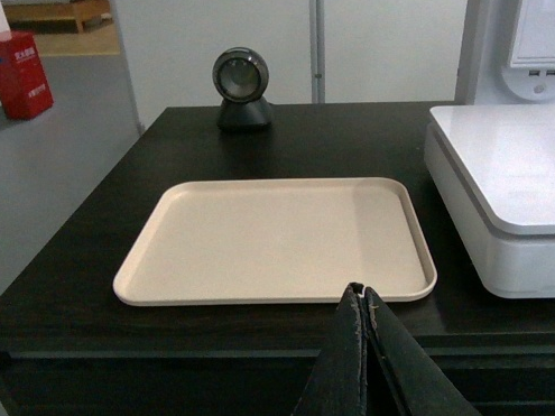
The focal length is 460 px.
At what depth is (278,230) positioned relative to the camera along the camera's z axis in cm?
50.7

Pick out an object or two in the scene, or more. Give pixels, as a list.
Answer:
- scale (532, 179)

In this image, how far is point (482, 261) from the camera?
37.3 centimetres

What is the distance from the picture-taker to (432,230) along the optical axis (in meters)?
0.479

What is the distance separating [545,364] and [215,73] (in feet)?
2.002

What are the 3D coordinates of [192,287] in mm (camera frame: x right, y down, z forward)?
(-80, 75, 438)

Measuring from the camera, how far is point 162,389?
417 millimetres

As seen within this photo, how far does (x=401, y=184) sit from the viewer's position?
1.788 ft

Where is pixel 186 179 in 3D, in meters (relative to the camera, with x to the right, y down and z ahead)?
(-0.124, -0.039, 0.635)

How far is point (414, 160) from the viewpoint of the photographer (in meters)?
0.626

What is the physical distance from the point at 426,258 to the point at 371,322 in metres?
0.365

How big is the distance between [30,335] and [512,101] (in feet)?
2.142

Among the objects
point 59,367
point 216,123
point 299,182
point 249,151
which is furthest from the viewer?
point 216,123

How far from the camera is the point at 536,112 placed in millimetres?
531

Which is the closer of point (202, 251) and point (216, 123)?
point (202, 251)

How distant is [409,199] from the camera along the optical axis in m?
0.514

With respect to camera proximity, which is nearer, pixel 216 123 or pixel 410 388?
pixel 410 388

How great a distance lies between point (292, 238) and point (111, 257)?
7.55 inches
